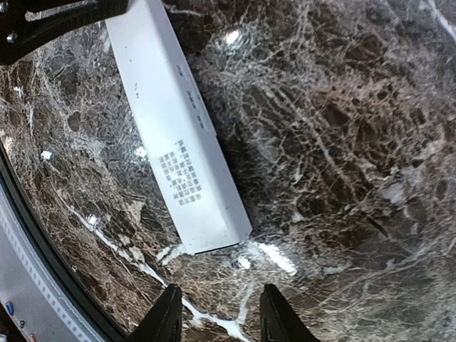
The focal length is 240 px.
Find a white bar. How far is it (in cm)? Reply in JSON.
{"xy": [168, 108], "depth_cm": 10.3}
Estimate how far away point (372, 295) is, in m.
0.109
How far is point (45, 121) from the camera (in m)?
0.176
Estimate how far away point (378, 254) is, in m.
0.105
